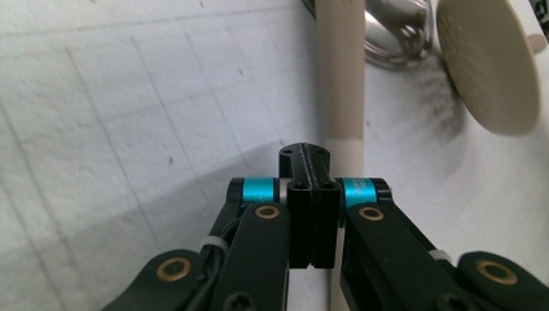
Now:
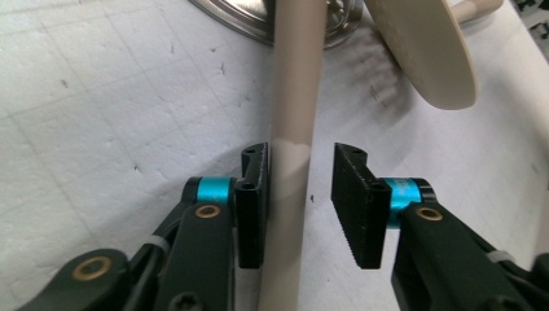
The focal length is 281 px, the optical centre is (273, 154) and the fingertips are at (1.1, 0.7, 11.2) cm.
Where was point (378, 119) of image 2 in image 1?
[439, 136]
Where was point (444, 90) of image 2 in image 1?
[508, 117]
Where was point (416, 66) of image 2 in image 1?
[484, 96]
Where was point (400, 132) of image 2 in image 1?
[454, 150]
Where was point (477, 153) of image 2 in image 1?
[512, 178]
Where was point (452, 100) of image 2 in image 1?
[511, 127]
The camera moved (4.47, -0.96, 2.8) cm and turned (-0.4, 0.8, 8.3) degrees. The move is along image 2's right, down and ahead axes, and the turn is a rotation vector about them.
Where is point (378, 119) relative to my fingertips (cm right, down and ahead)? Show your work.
Same point in image 1: (439, 136)
Lens distortion: small
Corrected for the turn = (439, 136) rotated by (0.4, -0.8, -8.3) degrees = (429, 111)
Disparity in x = 429 - 378 = 51 px
Pixels from centre = 429 - 273 = 156 px
Depth = (focal length * move right - pixels from centre * move ahead) / disparity = (281 * 4.47 - 156 * 2.8) / 51 = (1256.07 - 436.8) / 51 = 819.27 / 51 = 16.1 cm
Right of the camera = (x - centre x) * depth / focal length = (378 - 273) * 16.1 / 281 = 6.0 cm
Down from the camera = (y - centre y) * depth / focal length = (119 - 154) * 16.1 / 281 = -2.0 cm
From the fingertips = (right, down, depth) - fingertips = (6.0, -2.0, 16.1) - (1.1, 0.7, 11.2) = (4.9, -2.7, 4.9) cm
Is that point where the fingertips would close? no
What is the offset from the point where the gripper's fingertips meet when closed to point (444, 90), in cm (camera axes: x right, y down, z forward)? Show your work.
Same point in image 1: (508, 117)
Lens distortion: small
Corrected for the turn = (508, 117) rotated by (0.4, -0.8, -8.3) degrees = (494, 83)
Disparity in x = 494 - 444 = 50 px
Pixels from centre = 494 - 273 = 221 px
Depth = (focal length * move right - pixels from centre * move ahead) / disparity = (281 * 4.47 - 221 * 2.8) / 50 = (1256.07 - 618.8) / 50 = 637.27 / 50 = 12.7 cm
Right of the camera = (x - centre x) * depth / focal length = (444 - 273) * 12.7 / 281 = 7.7 cm
Down from the camera = (y - centre y) * depth / focal length = (90 - 154) * 12.7 / 281 = -2.9 cm
From the fingertips = (right, down, depth) - fingertips = (7.7, -2.9, 12.7) - (1.1, 0.7, 11.2) = (6.6, -3.6, 1.5) cm
Is that point where the fingertips would close? no
